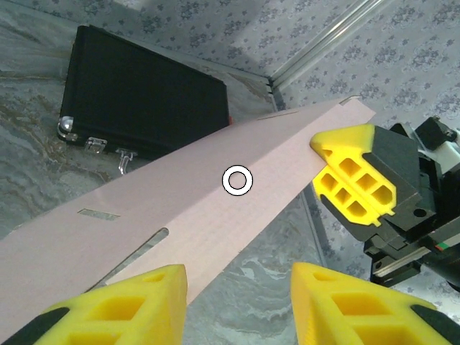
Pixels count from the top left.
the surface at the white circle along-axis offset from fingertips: 2.3 inches
